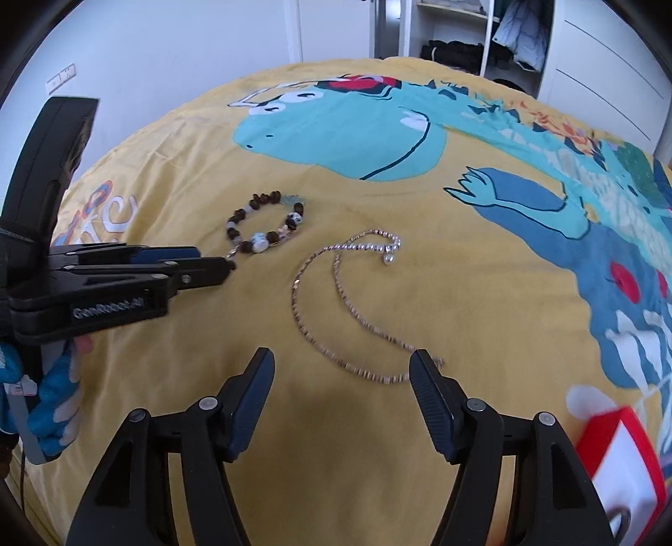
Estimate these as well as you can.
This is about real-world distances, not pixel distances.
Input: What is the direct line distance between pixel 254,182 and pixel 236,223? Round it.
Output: 6 centimeters
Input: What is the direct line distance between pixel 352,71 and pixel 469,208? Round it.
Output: 64 centimeters
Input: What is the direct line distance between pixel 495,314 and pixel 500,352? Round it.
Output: 3 centimeters
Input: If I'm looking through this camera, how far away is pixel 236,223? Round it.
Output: 20 centimeters
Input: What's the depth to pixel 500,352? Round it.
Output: 14 centimeters
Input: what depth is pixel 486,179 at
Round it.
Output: 23 centimeters
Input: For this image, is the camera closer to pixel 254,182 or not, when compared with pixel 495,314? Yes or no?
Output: no
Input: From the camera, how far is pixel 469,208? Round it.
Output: 20 centimeters
